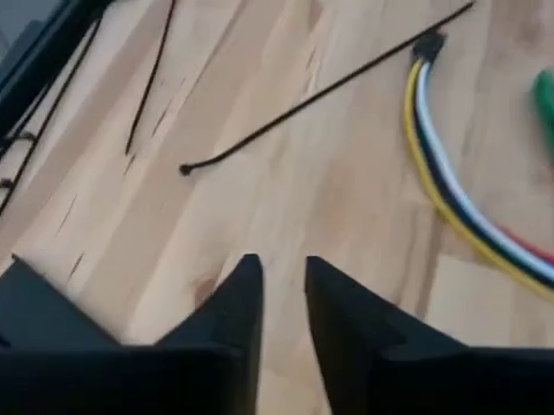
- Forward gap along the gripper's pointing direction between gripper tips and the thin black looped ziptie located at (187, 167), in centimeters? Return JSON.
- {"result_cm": 18.6}
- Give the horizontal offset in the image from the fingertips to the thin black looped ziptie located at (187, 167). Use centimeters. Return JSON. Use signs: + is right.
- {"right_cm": -6.2}
